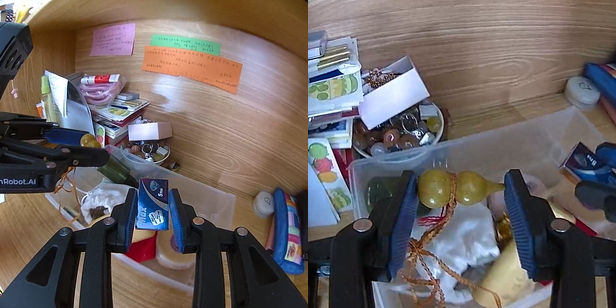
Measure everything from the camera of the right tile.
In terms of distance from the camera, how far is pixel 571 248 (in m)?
0.069

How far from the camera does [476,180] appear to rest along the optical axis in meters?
0.119

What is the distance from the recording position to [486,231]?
191mm

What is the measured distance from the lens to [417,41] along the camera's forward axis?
0.883ft

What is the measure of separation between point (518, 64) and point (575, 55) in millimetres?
117

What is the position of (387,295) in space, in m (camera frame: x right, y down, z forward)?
(-0.052, 0.102, 0.156)

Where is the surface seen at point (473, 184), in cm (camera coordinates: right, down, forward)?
(0.5, 1.4, 11.7)

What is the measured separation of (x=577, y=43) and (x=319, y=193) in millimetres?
415

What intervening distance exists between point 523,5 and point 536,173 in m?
0.215

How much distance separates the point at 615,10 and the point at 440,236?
0.433 m

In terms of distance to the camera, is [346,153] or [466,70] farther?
[466,70]

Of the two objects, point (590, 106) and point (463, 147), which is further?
point (590, 106)

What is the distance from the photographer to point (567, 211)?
0.197 m

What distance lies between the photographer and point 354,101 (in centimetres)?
18.1

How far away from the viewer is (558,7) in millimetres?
295

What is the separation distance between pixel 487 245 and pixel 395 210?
0.114m

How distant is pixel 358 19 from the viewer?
224 millimetres

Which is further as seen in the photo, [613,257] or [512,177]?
[512,177]

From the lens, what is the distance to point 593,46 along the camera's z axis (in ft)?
1.222

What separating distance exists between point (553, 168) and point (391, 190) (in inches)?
8.27

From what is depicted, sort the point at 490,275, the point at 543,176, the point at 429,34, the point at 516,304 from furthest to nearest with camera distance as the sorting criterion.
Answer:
the point at 543,176
the point at 429,34
the point at 490,275
the point at 516,304

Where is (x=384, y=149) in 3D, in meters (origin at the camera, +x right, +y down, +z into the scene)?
(-0.078, -0.003, 0.248)

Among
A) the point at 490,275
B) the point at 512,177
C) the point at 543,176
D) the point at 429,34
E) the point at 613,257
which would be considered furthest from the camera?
the point at 543,176
